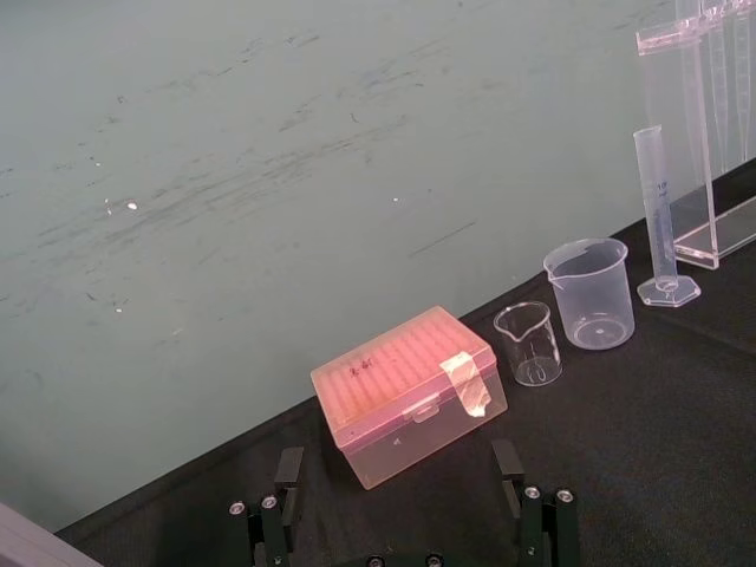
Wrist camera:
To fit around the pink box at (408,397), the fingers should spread 120 millimetres.
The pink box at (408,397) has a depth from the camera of 312 millimetres.
